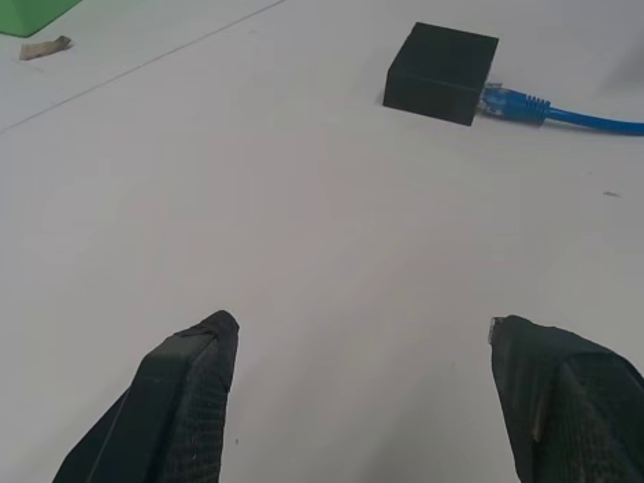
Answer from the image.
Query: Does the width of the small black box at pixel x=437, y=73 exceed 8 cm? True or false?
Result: false
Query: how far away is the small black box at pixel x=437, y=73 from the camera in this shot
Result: roughly 24.3 cm
